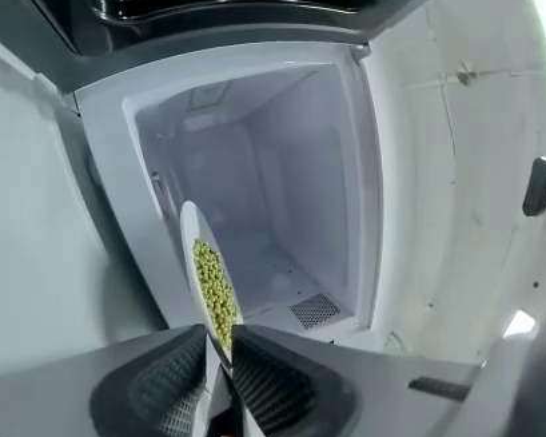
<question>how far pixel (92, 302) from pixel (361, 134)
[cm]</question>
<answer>I get 24.4 centimeters.</answer>
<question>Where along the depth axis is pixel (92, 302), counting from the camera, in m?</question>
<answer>Maybe 0.079 meters.</answer>
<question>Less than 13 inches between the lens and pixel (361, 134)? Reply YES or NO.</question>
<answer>YES</answer>
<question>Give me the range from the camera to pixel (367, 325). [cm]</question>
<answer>About 26.9 centimeters.</answer>
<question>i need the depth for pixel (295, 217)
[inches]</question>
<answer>14.4 inches from the camera.</answer>
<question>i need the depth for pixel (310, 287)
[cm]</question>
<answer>Approximately 31.2 centimeters.</answer>
